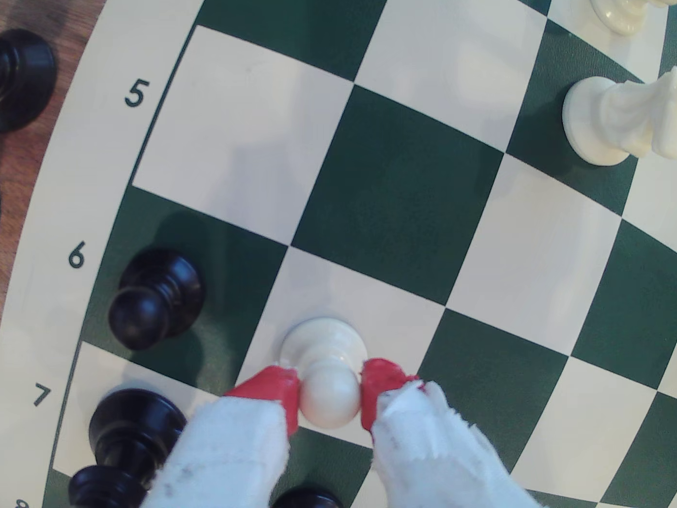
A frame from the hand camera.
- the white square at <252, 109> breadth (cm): 3.6
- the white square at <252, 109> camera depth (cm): 12.2
